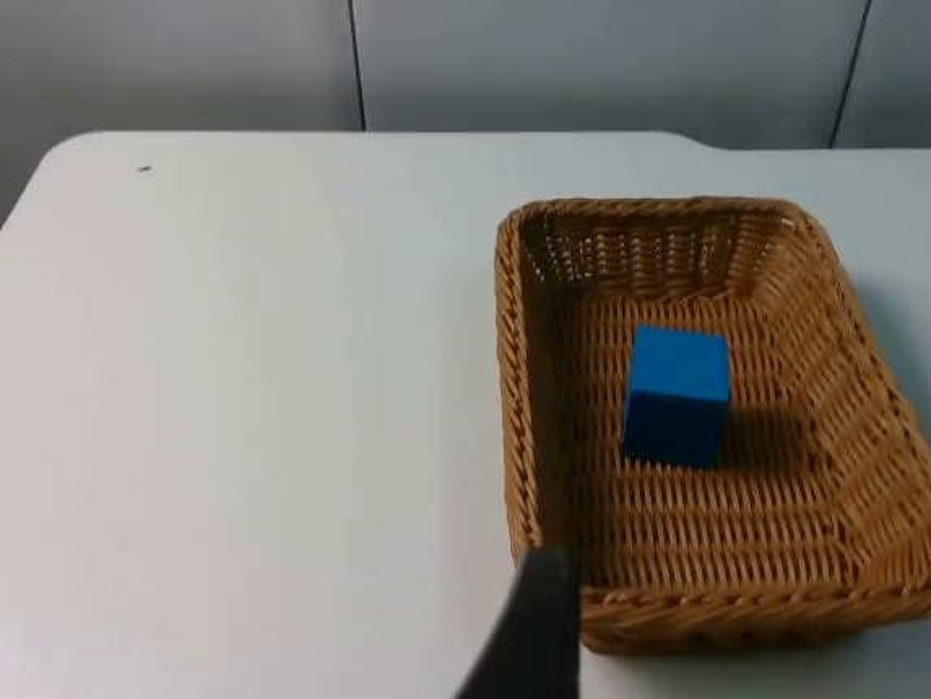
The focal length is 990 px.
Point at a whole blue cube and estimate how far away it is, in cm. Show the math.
Location: (676, 402)
Opposite edges: (669, 462), (686, 331)
Apparent size = √((686 - 669)² + (462 - 331)²) = 132 px
Physical size ≈ 7.0 cm
Distance from the camera = focal length · physical size / apparent size = 990 · 7.0 / 132 = 52.5 cm
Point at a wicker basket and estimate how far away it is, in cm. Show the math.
Location: (821, 532)
Opposite edges: (505, 435), (905, 400)
Apparent size = √((905 - 505)² + (435 - 400)²) = 402 px
Physical size ≈ 20.0 cm
Distance from the camera = focal length · physical size / apparent size = 990 · 20.0 / 402 = 49.3 cm
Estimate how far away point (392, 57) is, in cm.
81.9
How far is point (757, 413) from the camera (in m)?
0.57
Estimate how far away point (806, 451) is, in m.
0.55
